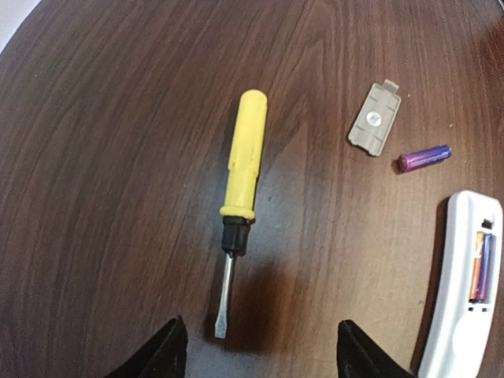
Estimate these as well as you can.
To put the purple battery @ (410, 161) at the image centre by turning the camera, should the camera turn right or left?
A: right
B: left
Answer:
A
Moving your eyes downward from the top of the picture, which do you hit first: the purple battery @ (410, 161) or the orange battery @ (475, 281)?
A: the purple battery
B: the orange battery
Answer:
A
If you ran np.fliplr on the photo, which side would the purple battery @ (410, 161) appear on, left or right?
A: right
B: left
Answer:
B
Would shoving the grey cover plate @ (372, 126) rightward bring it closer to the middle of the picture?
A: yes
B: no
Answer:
B
